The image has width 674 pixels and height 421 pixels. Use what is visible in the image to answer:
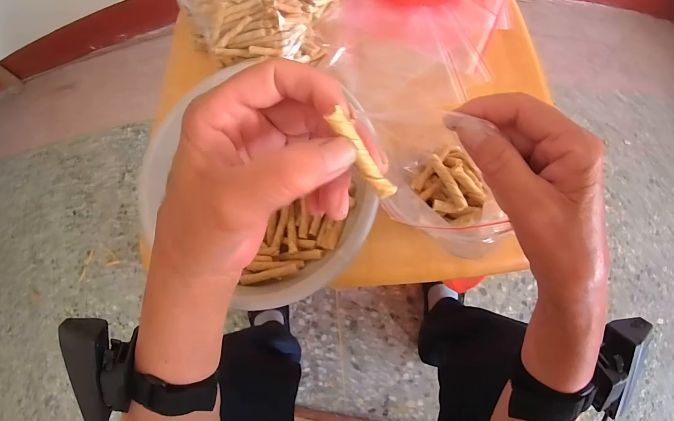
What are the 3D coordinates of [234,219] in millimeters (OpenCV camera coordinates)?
(-38, 4, 137)

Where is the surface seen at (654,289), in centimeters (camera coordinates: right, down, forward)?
(73.6, 19.1, 63.0)

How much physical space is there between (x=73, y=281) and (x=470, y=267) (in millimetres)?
894

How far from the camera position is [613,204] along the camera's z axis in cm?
68.0

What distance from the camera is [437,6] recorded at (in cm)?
34.8

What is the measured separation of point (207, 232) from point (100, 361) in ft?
0.40

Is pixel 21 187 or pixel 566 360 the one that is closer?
pixel 566 360

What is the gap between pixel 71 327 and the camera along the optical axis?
6.90 inches

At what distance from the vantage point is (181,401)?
19.4 centimetres

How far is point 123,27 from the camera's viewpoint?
0.86 metres

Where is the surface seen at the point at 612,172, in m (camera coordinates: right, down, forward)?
(0.630, -0.083, 0.694)

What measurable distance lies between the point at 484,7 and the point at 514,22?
37mm

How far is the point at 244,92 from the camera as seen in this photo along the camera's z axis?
0.14 m

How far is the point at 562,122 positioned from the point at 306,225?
8.27 inches

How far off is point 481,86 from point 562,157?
205 mm

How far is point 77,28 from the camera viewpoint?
81.3 cm

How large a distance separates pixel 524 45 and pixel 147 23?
972mm

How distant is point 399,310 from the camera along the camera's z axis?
69.4cm

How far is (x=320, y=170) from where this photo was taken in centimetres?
14.0
